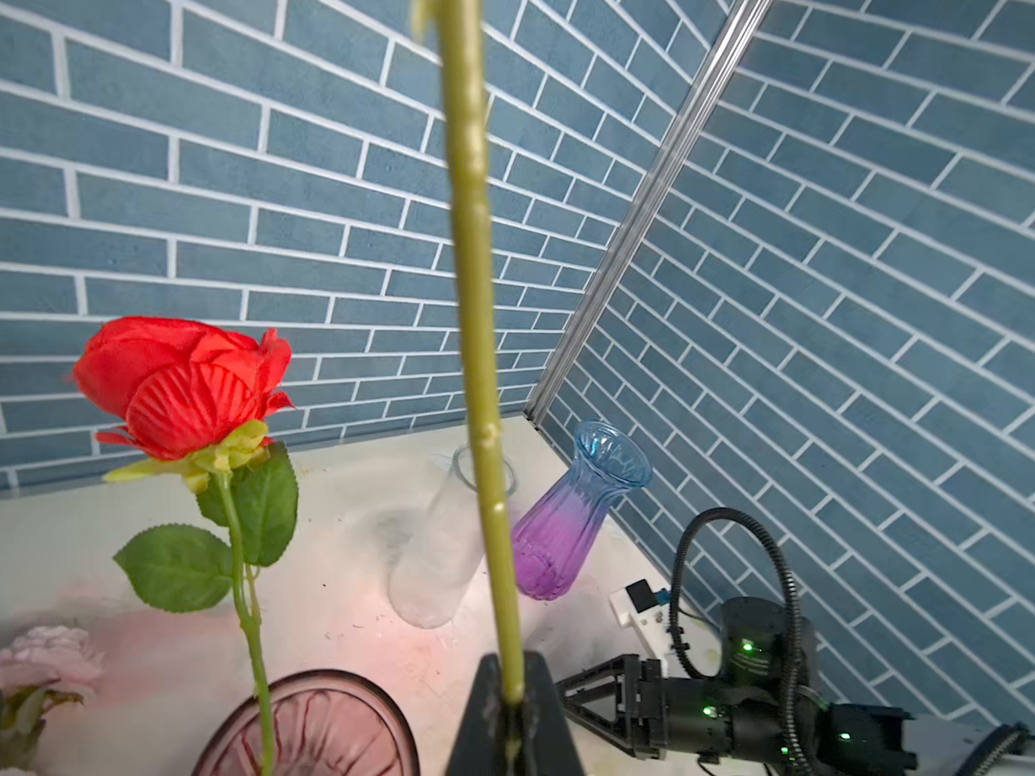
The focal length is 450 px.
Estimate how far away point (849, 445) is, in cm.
60.1
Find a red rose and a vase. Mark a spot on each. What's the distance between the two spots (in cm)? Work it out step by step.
Red rose: pixel (186, 378), depth ≈ 18.3 cm
Vase: pixel (554, 533), depth ≈ 55.1 cm
Offset in the image plane ≈ 24.4 cm
Depth offset = 55.1 - 18.3 = 36.8 cm
Total distance = √(offset in the image plane² + depth offset²) = √(24.4² + 36.8²) = 44.2 cm
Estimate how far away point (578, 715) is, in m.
0.446
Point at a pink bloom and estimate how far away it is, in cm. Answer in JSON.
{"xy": [52, 657], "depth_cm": 31.4}
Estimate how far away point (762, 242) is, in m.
0.647
